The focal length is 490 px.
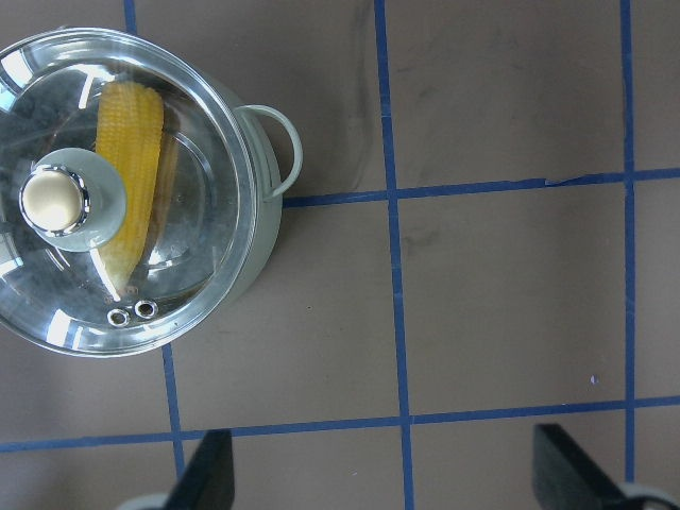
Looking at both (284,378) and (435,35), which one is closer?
(435,35)

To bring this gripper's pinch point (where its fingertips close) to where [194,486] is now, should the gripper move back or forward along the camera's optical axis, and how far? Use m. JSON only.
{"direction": "back", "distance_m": 0.047}

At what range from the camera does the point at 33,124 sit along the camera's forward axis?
390mm

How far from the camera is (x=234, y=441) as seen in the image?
0.526m

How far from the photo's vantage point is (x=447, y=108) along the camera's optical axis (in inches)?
19.01

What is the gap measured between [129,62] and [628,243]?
19.13 inches

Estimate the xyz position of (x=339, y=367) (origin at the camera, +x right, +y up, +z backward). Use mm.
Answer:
(-7, -121, -515)

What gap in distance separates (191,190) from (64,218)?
0.124 metres

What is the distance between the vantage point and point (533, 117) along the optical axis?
0.483 metres

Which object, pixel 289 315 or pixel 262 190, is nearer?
pixel 262 190

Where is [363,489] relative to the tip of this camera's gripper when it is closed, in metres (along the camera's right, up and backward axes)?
(0.008, -0.197, -0.371)

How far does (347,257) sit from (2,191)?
303 millimetres

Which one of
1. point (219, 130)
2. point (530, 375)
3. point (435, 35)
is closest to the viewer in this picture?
point (219, 130)

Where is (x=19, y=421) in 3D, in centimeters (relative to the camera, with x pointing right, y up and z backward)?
(-35.2, -18.3, -52.5)

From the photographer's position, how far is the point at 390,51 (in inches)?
18.78

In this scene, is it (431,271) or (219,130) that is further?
(431,271)

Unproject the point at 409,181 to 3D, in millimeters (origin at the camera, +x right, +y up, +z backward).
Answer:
(63, 71, -492)

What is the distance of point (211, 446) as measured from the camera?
130mm

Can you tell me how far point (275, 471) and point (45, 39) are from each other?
45.1cm

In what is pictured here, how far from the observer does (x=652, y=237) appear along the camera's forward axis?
19.54 inches

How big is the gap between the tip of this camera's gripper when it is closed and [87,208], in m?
0.245

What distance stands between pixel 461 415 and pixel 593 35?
40.4cm

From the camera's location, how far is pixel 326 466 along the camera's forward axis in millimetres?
528

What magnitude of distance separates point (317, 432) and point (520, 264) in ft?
0.908

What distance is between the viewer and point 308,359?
514 millimetres

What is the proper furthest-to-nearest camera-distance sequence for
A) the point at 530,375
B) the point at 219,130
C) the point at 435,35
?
the point at 530,375 → the point at 435,35 → the point at 219,130

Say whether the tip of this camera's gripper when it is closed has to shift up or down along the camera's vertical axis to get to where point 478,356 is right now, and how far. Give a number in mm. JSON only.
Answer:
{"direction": "down", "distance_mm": 49}
